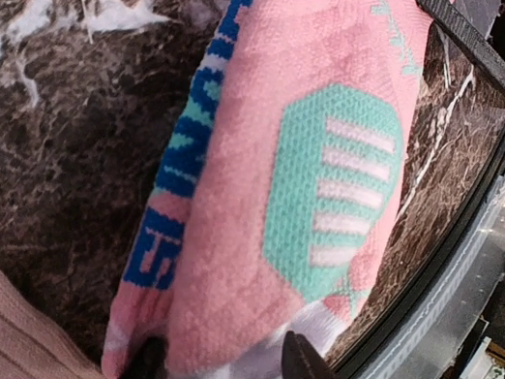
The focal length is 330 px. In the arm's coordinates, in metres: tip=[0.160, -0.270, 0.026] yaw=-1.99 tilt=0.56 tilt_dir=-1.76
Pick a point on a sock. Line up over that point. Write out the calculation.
Sock: pixel (298, 193)
Where the gripper would land: (202, 323)
Offset right in the image: about 0.008 m
Offset up in the image: about 0.056 m
Image right, in the arm's axes = (cos(yaw), sin(yaw)) = (cos(-1.99), sin(-1.99)) = (-0.407, -0.913)
Image up, in the arm's axes = (-sin(yaw), cos(yaw)) = (0.913, -0.407)
Move = offset right * image right + offset up * image up = 0.008 * (-0.407, -0.913) + 0.056 * (0.913, -0.407) = (0.048, -0.030) m
New position = tip + move = (0.160, -0.270) + (0.048, -0.030) = (0.208, -0.300) m
Distance to move = sqrt(0.048^2 + (-0.030)^2) = 0.057 m
Lined up before the move (within 0.02 m)? 0.057 >= 0.02, so no
